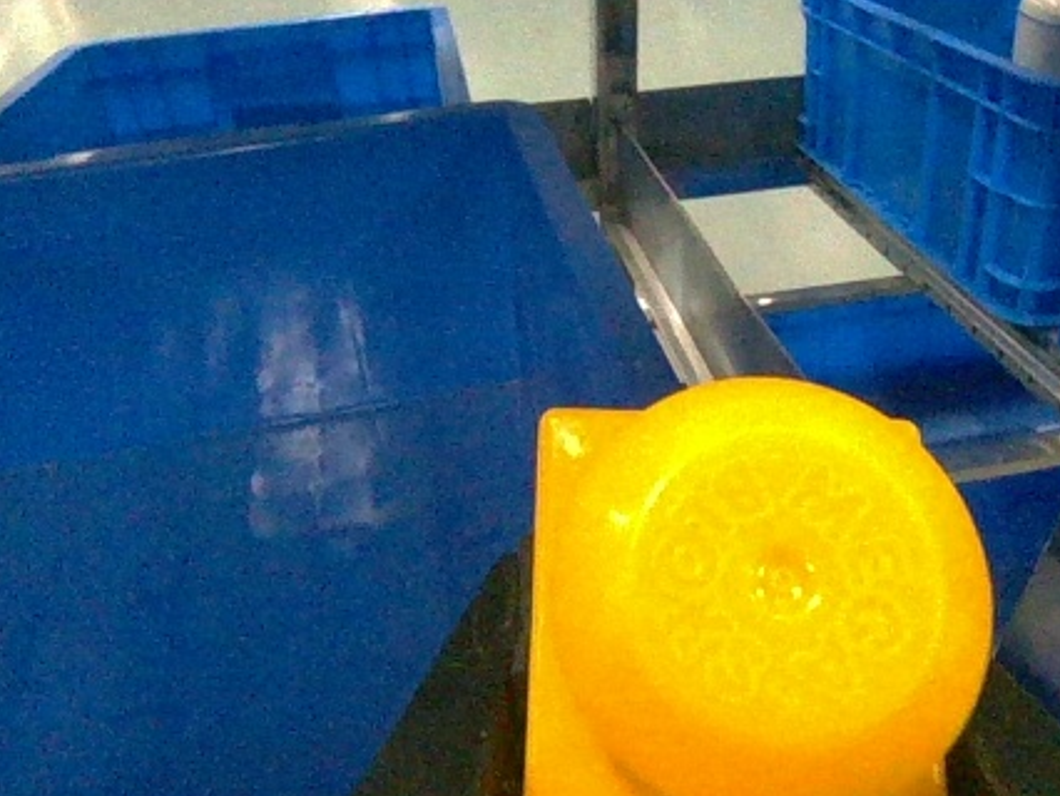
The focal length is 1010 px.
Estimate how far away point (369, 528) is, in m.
0.502
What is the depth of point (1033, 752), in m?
0.067
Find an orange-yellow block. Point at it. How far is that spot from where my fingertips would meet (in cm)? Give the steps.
Where the fingertips would meet: pixel (682, 597), depth ≈ 10.0 cm
Orange-yellow block: pixel (755, 620), depth ≈ 6.4 cm
Forward = object depth - fingertip depth = 6.4 - 10.0 = -3.6 cm
Right of the fingertips ≈ 0.1 cm
Down from the fingertips ≈ -0.7 cm
Total distance = √(forward² + right² + down²) = √((-3.6)² + 0.1² + (-0.7)²) = 3.7 cm
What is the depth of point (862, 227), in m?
0.918
